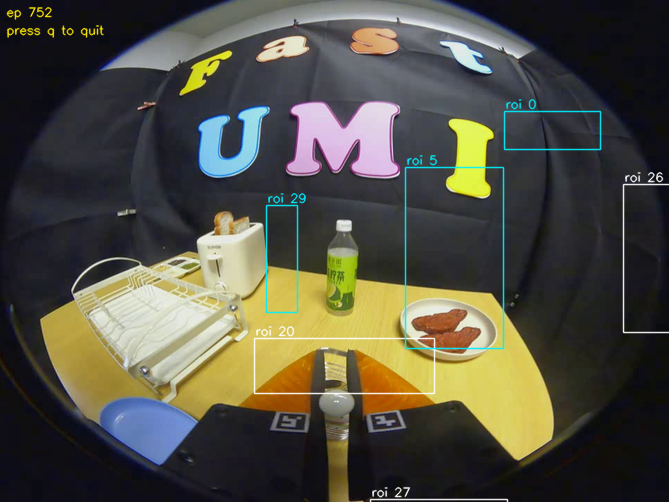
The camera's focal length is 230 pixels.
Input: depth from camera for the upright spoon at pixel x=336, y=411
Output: 2.8 inches.
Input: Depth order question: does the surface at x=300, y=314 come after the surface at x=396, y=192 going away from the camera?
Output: Nope.
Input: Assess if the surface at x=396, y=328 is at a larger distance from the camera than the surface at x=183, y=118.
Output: Nope.
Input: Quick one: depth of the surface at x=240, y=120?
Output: 25.0 inches.
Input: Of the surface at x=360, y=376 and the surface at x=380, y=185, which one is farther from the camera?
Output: The surface at x=380, y=185.
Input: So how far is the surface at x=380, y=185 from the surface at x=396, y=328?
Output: 17.9 inches.
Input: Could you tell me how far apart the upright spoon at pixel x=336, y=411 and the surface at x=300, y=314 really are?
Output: 15.5 inches.
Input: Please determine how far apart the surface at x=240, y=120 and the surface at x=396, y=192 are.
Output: 24.3 inches.
